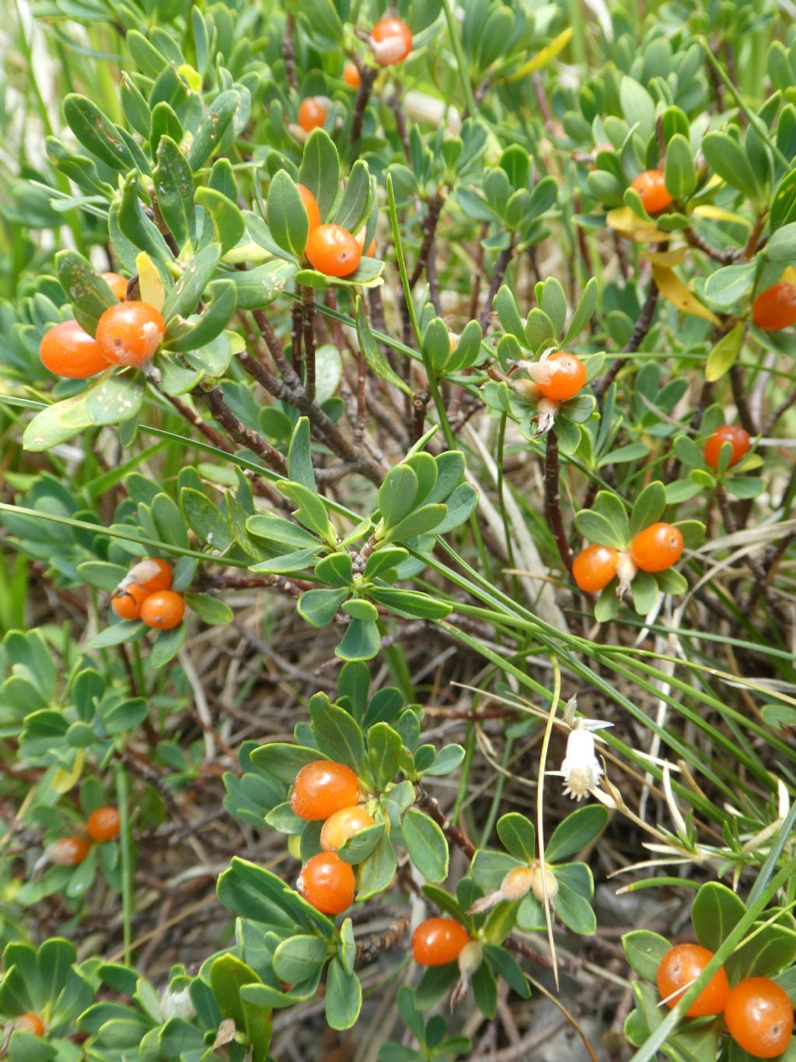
Q1. Next: overall length of the yellowing leaf at (540, 57). Measure in cm. Digits only.
A1. 1.6

Q2. Which is more close to camera, the yellowing leaf at (540, 57) or the ripe orange fruit at (686, 974)?
A2. ripe orange fruit

Q3. the depth at the green leaf at (426, 846) in cm? Digits only.
A3. 15.0

Q4. How wide is the ripe orange fruit at (686, 974) from the gripper's point of view in cm? Digits only.
A4. 0.8

